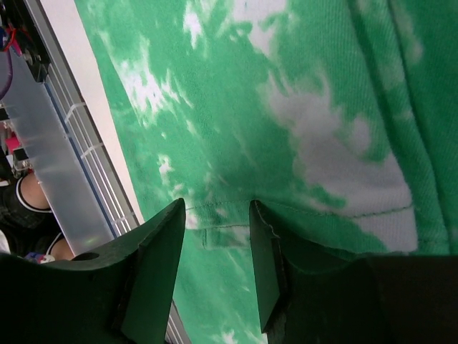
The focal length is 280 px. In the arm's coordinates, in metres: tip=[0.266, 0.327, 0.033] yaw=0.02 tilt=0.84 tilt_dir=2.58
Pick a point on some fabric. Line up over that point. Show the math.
Fabric: at (312, 107)
Spot straight below the gripper: (225, 203)
Error right in the image ≈ 0.048 m
Error up in the image ≈ 0.061 m
Image right, in the arm's axes = (cos(yaw), sin(yaw)) = (cos(0.02), sin(0.02)) = (1.000, 0.020)
Image up, in the arm's axes = (-sin(yaw), cos(yaw)) = (-0.020, 1.000)
Move = error right * image right + error up * image up = 0.048 * (1.000, 0.020) + 0.061 * (-0.020, 1.000) = (0.047, 0.062) m
Goal = tip + move = (0.266, 0.327) + (0.047, 0.062) = (0.313, 0.389) m
Distance to move = sqrt(0.047^2 + 0.062^2) = 0.078 m
Lined up before moving (within 0.02 m)? 0.078 >= 0.02, so no
